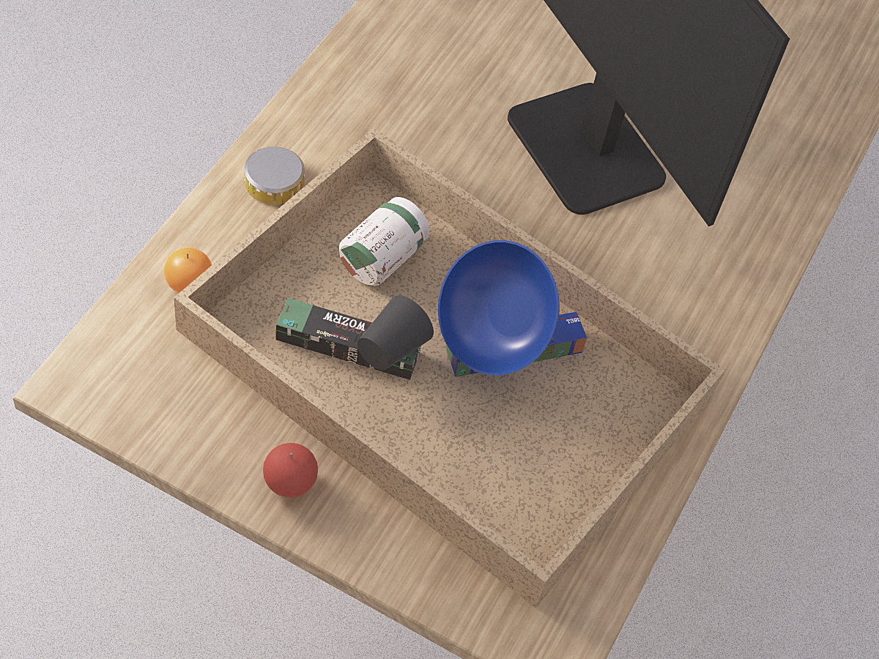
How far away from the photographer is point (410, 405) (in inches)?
77.98

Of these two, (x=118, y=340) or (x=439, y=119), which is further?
(x=439, y=119)

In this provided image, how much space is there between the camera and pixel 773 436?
2.854m

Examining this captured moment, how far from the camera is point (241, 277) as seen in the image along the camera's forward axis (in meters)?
2.050

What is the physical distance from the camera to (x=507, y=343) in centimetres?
198.6

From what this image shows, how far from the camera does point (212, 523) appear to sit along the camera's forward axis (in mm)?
2636

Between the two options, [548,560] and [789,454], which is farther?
[789,454]

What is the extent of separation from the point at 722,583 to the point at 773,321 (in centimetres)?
71.8

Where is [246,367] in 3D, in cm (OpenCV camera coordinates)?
(-24.7, 4.9, 194.3)

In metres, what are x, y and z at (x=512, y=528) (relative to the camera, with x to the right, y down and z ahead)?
(0.091, 0.249, 1.896)

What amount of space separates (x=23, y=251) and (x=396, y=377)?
1194 millimetres

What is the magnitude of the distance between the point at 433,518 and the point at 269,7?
178.9 cm

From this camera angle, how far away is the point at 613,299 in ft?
6.629

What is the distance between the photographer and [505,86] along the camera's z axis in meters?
2.319

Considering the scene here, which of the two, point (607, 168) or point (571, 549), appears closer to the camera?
point (571, 549)

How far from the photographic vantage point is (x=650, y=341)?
79.63 inches

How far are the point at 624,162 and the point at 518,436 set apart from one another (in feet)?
1.652

